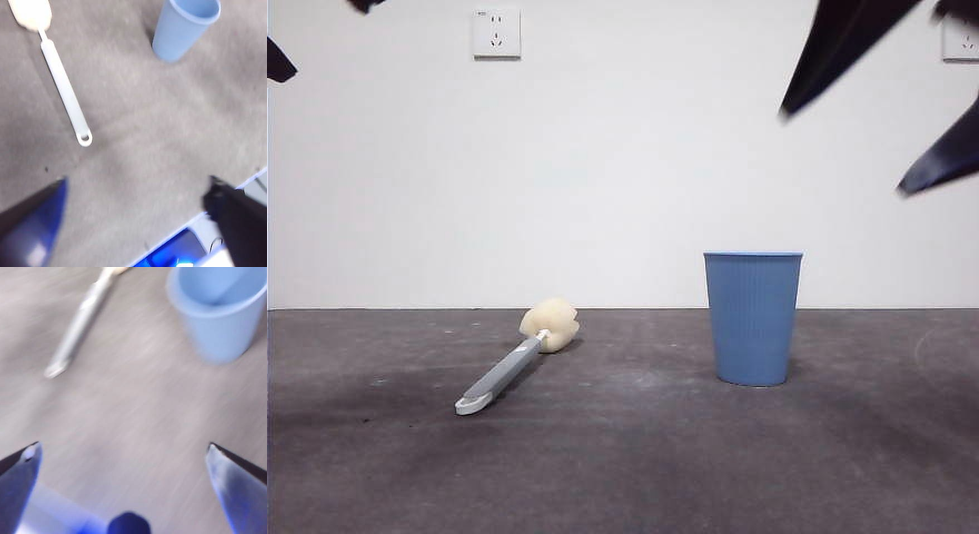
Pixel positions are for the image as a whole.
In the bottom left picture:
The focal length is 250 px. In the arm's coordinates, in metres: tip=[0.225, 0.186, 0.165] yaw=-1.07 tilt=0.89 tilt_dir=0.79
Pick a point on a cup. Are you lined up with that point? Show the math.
Cup: pixel (221, 311)
Going straight down, the gripper lands at: (171, 487)
Gap right in the picture ≈ 0.066 m
Gap up in the picture ≈ 0.113 m
Picture right, in the arm's axes = (cos(yaw), sin(yaw)) = (cos(-1.07), sin(-1.07)) = (0.480, -0.877)
Picture up, in the arm's axes = (-sin(yaw), cos(yaw)) = (0.877, 0.480)
Move = gap right × picture right + gap up × picture up = 0.066 × (0.480, -0.877) + 0.113 × (0.877, 0.480) = (0.131, -0.004) m
New position = tip + move = (0.225, 0.186) + (0.131, -0.004) = (0.356, 0.182) m
Length of the move = √(0.131² + (-0.004)²) = 0.131 m
Lined up (within 0.02 m)? 0.131 ≥ 0.02, so no
